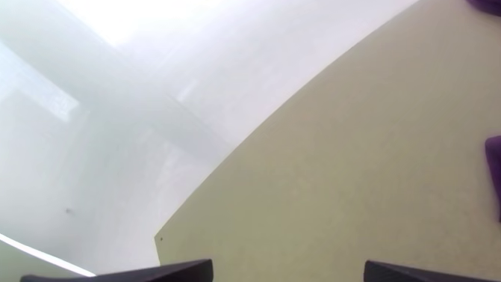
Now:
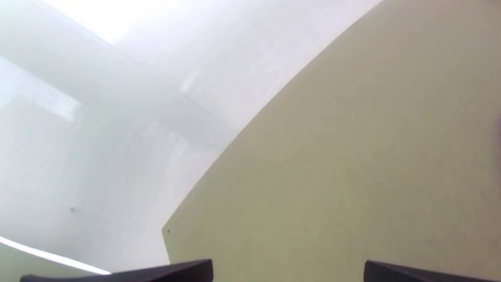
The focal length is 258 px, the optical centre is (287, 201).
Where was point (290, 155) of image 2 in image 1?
[285, 169]
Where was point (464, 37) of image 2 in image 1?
[456, 60]
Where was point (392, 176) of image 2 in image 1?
[382, 192]
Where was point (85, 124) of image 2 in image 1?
[85, 127]
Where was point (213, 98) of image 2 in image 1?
[211, 110]
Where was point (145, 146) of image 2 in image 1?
[142, 153]
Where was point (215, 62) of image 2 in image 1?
[215, 75]
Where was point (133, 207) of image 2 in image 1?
[126, 213]
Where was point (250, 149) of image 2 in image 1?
[246, 162]
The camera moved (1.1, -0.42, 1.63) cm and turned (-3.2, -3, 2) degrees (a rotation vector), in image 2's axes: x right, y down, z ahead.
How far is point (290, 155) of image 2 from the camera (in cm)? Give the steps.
Match in image 1: (285, 169)
Lens distortion: small
Without the rotation = (285, 169) rotated by (3.2, 3, -2) degrees = (297, 154)
Parallax in x = 297 - 290 = 7 px, too small to triangulate
Depth ≈ 37.8 cm
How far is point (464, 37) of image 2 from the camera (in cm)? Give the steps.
Match in image 1: (456, 60)
Lens distortion: too large to triangulate
Depth ≈ 26.7 cm
